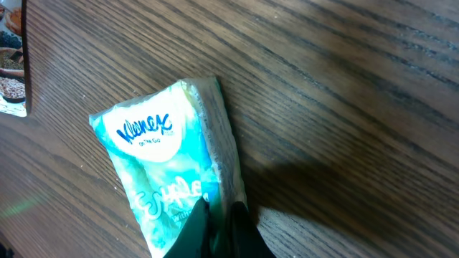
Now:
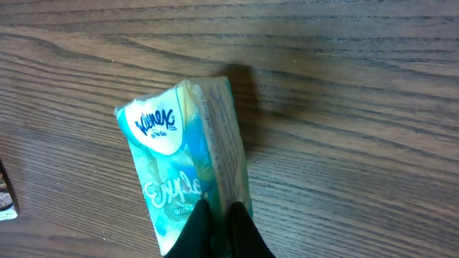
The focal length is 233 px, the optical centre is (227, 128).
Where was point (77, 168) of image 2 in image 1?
[115, 85]
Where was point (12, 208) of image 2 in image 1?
[23, 104]
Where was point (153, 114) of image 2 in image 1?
moved
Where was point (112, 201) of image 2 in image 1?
hidden
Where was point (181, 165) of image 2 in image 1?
moved
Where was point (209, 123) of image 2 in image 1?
moved
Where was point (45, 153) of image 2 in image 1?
[82, 48]
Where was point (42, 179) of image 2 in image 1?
[67, 83]
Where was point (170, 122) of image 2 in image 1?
moved
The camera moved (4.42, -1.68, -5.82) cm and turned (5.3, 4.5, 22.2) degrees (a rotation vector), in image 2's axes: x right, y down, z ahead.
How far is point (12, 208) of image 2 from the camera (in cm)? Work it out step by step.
Same point in image 1: (23, 104)
Lens distortion: small
Without the rotation = (23, 104) rotated by (-5.3, -4.5, -22.2) degrees = (-3, 214)
Parallax in x = -3 − 12 = -15 px
Pixels from centre = -3 − 227 = -230 px
Depth = (focal length × move right − pixels from centre × move ahead) ÷ parallax = (233 × 4.42 − (-230) × (-5.82)) ÷ (-15) = (1029.86 − 1338.6) ÷ (-15) = -308.74 ÷ (-15) = 20.6 cm
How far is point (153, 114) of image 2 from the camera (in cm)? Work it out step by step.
Same point in image 1: it moved, so can't triangulate
Depth by eye ≈ 8.7 cm
